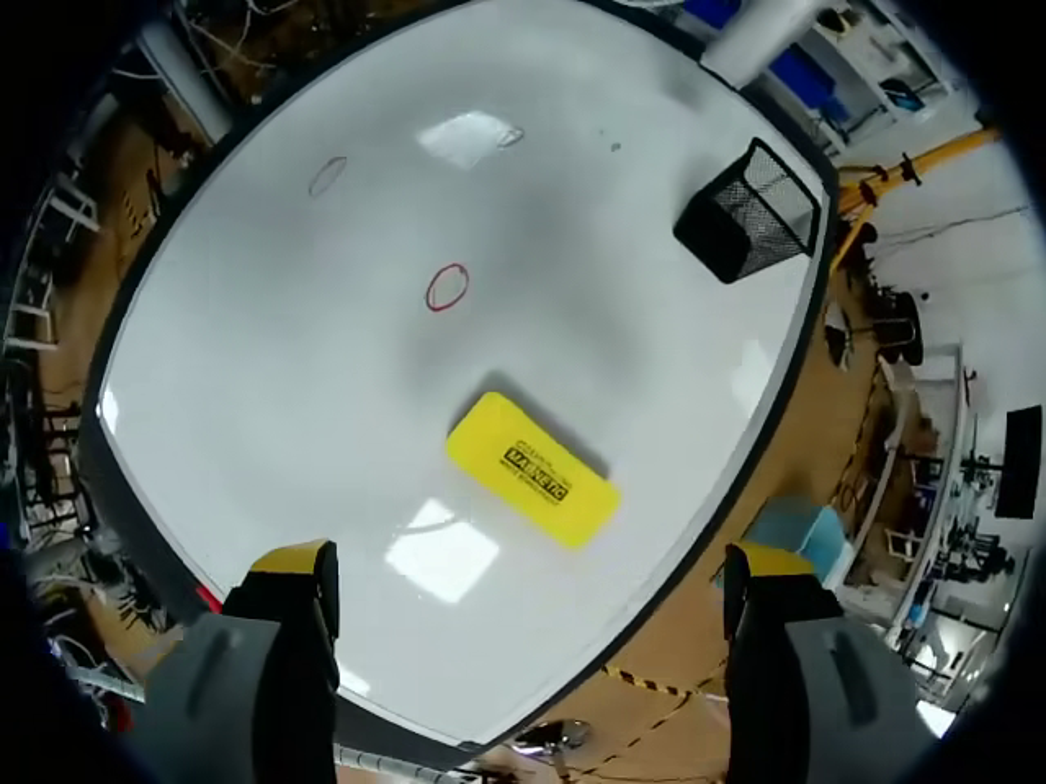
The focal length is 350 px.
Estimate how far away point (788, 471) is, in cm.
121.2
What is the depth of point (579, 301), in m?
0.235
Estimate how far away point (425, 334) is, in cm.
21.8
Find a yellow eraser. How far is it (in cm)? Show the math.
Position in the image: (496, 445)
Opposite edges: (507, 502), (556, 443)
Apparent size = √((556 - 507)² + (502 - 443)²) = 77 px
Physical size ≈ 4.6 cm
Distance from the camera = focal length × physical size / apparent size = 350 × 4.6 / 77 = 20.9 cm
